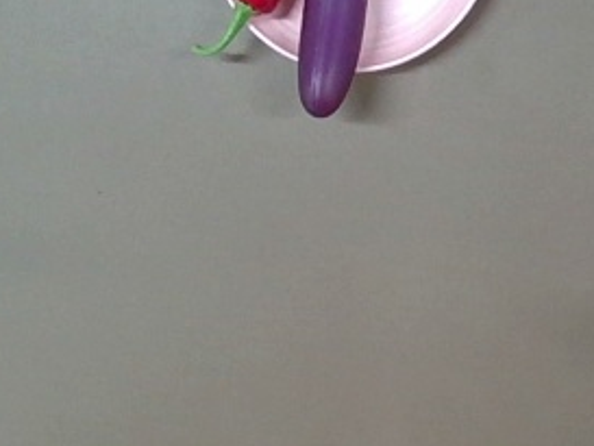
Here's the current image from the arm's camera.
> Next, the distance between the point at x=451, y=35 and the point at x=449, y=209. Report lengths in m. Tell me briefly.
Just about 0.123 m.
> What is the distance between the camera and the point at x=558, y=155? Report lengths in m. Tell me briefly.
Roughly 0.577 m from the viewpoint.
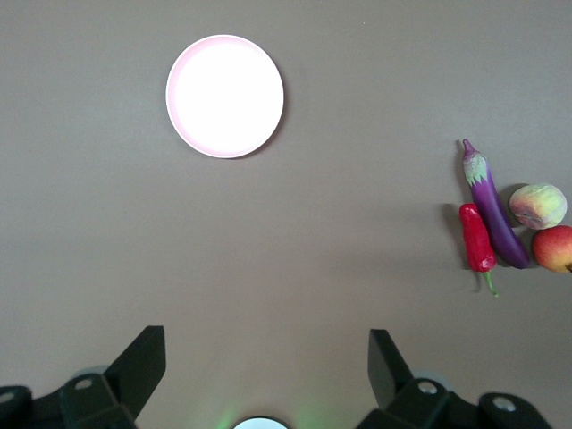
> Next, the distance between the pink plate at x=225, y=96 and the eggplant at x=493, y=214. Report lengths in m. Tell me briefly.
Just about 0.495 m.
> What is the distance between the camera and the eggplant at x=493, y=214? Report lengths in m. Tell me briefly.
Roughly 0.578 m from the viewpoint.
